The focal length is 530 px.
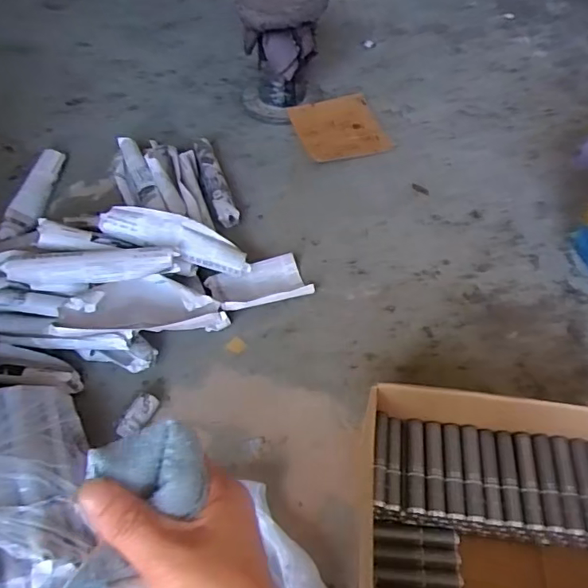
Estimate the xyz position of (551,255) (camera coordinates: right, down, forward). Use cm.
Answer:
(53.1, -7.9, 107.6)

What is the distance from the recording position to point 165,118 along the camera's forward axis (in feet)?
4.381

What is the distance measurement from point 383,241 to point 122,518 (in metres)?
0.903

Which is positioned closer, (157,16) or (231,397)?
(231,397)

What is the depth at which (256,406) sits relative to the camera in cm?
86.8

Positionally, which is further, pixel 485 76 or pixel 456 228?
pixel 485 76

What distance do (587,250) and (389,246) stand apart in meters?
0.400

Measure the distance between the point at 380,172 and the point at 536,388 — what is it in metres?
0.574

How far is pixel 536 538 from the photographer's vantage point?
2.375 ft

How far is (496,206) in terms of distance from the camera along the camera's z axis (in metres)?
1.153

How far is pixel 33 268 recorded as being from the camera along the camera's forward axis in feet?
3.026

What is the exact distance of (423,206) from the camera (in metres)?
1.149

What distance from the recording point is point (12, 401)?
0.767 metres

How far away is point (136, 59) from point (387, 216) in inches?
38.22

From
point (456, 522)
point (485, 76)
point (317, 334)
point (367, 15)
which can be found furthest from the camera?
point (367, 15)

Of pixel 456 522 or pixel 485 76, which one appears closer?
pixel 456 522

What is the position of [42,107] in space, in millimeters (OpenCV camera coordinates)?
(-681, -506, 1451)

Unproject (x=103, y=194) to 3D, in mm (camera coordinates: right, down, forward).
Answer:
(-423, -222, 1191)

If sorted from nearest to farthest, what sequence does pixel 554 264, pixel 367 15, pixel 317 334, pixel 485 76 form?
pixel 317 334, pixel 554 264, pixel 485 76, pixel 367 15

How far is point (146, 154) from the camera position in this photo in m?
1.180

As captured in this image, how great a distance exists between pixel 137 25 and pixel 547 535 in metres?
1.793

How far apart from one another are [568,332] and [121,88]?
1265 millimetres

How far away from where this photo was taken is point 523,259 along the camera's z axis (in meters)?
1.066
